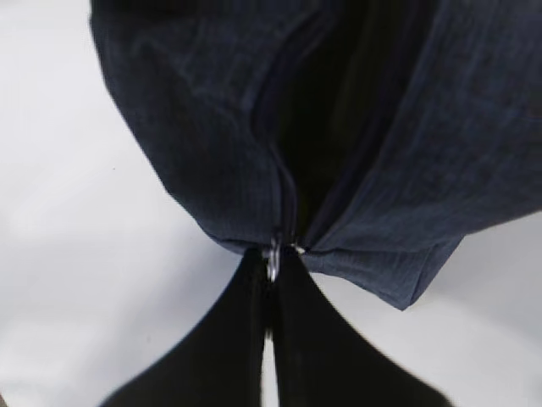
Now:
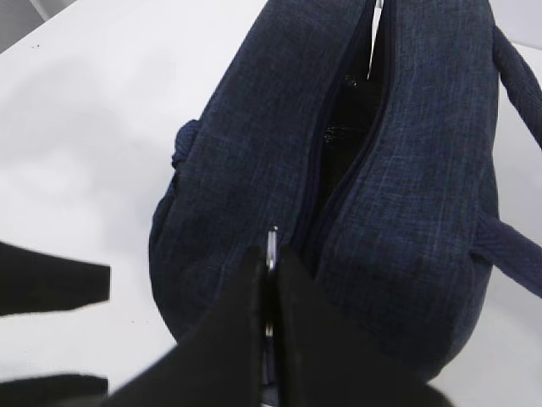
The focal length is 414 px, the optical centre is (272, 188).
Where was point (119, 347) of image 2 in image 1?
[113, 210]
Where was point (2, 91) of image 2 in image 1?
out of view
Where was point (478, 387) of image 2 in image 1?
[529, 279]
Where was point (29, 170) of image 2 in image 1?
[12, 12]
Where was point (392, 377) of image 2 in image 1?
on the gripper
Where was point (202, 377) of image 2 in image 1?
on the gripper
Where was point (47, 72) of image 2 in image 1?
out of view
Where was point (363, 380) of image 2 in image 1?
on the gripper
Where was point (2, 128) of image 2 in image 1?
out of view
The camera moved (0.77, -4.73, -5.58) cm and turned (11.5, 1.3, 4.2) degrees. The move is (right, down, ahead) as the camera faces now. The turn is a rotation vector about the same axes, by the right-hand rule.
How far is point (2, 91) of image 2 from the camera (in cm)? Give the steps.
In image 1: out of view, so can't triangulate
Depth by eye ≈ 57.8 cm
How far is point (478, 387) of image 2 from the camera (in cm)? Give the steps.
In image 1: (529, 279)
Lens distortion: small
Corrected for the turn = (529, 279) rotated by (-11.5, -1.3, -4.2) degrees = (541, 349)
Disparity in x = 541 - 478 = 63 px
Pixels from centre = 541 - 272 = 269 px
Depth = (focal length · move right - pixels from centre · move ahead) / disparity = (414 · 0.77 - 269 · (-5.58)) / 63 = (318.78 - (-1501.02)) / 63 = 1819.8 / 63 = 28.9 cm
